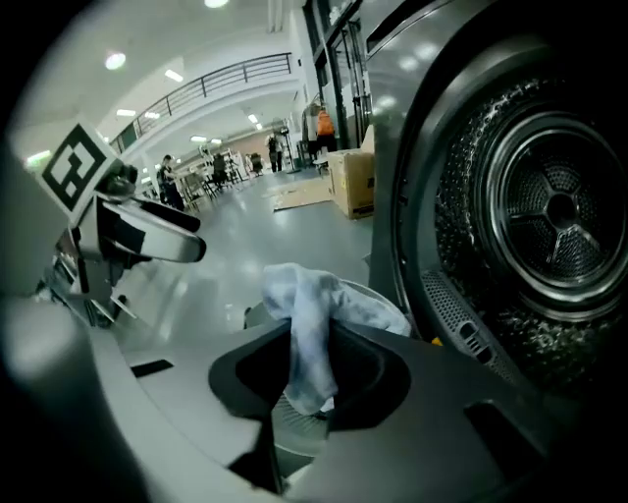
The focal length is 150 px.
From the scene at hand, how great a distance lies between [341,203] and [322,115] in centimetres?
218.0

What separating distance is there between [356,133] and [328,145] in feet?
2.79

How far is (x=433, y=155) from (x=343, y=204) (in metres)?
1.06

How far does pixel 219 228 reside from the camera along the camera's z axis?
5.126 ft

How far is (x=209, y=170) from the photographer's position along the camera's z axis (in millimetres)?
3747

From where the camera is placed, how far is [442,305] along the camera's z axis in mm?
199

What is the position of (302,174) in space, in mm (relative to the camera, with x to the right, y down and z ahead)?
(-235, -1635, 3076)

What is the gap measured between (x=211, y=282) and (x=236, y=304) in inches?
13.01

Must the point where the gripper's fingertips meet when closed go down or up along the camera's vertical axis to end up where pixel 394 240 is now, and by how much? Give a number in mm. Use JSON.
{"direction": "up", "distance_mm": 68}

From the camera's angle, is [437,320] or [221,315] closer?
[437,320]

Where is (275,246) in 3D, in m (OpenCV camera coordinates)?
(-0.275, -0.014, 1.046)

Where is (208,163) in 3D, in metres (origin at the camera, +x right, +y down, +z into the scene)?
(-3.431, -2.766, 3.850)

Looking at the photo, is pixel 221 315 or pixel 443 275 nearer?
pixel 443 275

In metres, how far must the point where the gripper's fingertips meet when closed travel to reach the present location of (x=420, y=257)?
0.23

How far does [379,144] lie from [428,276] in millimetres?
251

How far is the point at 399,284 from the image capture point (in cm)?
27.5

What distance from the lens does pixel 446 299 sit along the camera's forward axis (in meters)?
0.20

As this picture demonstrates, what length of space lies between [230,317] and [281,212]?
3.747 ft

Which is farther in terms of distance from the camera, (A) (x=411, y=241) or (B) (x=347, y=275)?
(B) (x=347, y=275)

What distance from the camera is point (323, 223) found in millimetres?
1170

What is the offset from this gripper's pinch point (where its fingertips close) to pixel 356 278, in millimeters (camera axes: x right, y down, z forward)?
(218, 95, 587)

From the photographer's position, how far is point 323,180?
2.30m

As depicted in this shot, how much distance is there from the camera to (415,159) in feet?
0.53

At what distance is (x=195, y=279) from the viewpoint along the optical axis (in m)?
0.90

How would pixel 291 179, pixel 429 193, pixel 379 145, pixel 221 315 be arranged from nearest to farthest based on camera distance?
pixel 429 193
pixel 379 145
pixel 221 315
pixel 291 179

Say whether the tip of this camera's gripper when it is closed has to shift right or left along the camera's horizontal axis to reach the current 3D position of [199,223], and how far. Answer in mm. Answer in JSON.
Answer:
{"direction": "left", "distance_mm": 178}

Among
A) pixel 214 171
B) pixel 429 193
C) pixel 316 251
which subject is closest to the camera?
pixel 429 193
